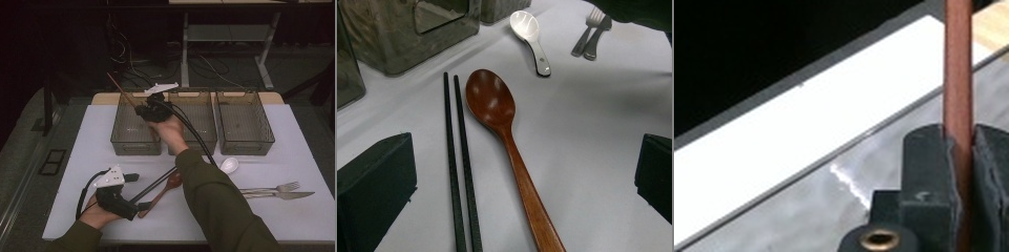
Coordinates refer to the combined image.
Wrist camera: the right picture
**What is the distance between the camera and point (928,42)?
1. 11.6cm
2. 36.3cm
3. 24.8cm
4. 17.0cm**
2.

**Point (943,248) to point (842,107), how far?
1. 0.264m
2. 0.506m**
1.

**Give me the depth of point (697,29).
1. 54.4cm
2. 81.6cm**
2.

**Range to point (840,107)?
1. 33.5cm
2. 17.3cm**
1.

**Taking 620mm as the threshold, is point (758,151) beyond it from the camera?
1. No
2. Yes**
1.

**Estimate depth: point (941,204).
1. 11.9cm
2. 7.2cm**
2.

